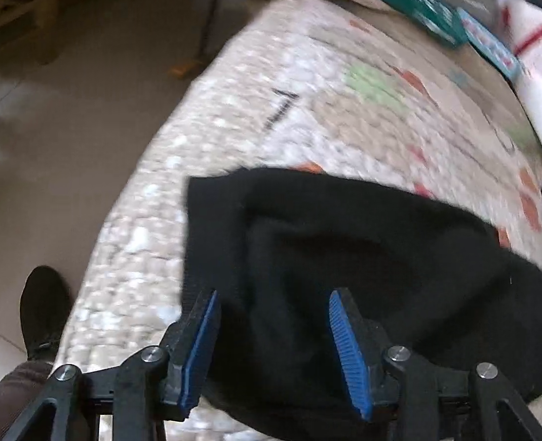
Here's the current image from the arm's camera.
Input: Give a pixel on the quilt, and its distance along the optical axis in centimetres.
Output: (328,105), 26 centimeters
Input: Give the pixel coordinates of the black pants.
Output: (365,278)
